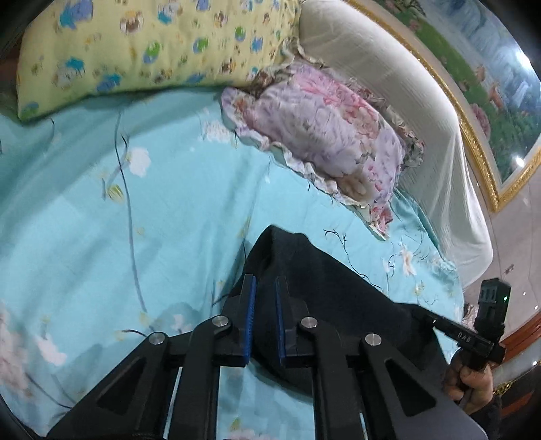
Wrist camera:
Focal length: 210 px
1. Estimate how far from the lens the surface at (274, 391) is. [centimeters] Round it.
Approximately 14 cm
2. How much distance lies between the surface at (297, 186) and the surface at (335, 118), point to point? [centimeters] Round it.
Approximately 17 cm
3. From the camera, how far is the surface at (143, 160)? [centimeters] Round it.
Approximately 18 cm
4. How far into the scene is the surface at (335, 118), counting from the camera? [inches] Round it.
Approximately 14 in
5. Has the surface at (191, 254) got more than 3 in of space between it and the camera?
Yes
